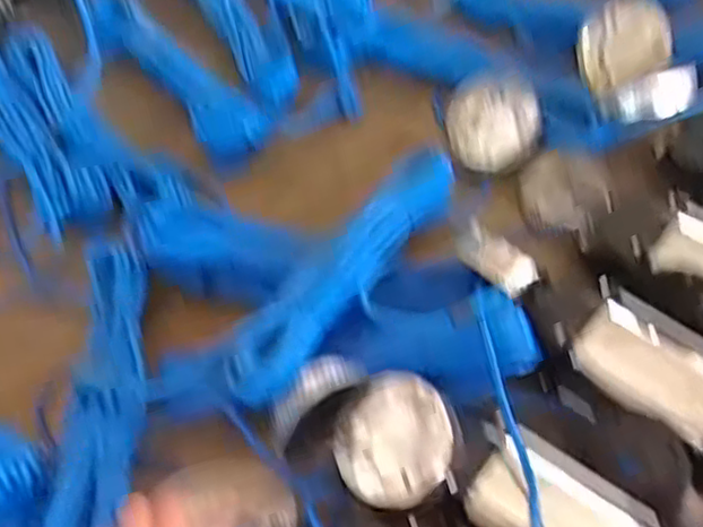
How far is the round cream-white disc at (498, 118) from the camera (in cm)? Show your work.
Edges: (441, 124), (543, 124)
Real size ≈ 11.9 cm
Size in the image = 543 - 441 = 102 px
Focal length ≈ 760 px
Distance from the camera = focal length * real size / size in the image = 760 * 11.9 / 102 = 88.7 cm
